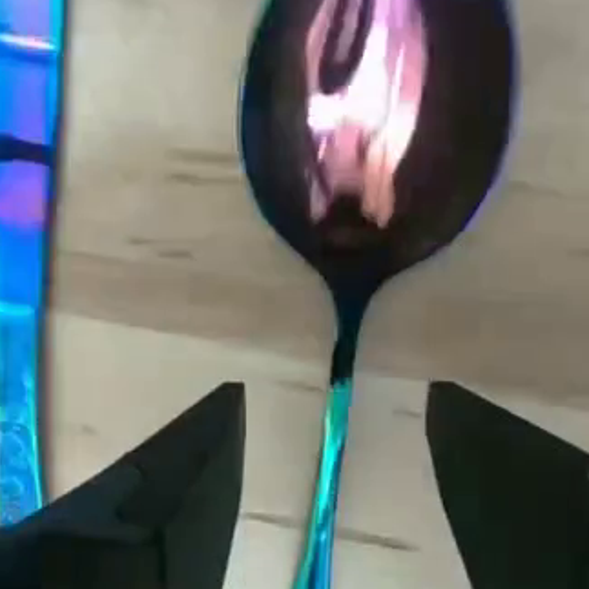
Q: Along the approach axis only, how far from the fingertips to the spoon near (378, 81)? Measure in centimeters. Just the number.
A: 1.2
